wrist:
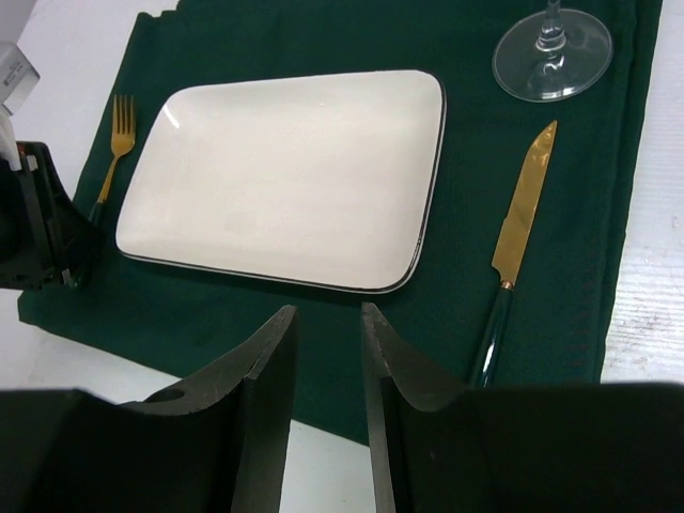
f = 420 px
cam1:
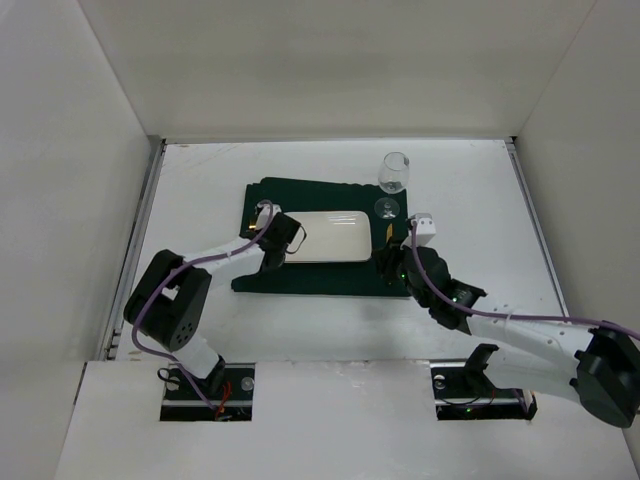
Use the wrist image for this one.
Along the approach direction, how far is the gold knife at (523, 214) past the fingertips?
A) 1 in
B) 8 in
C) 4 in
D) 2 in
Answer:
C
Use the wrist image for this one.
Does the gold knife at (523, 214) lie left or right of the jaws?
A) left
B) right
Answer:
B
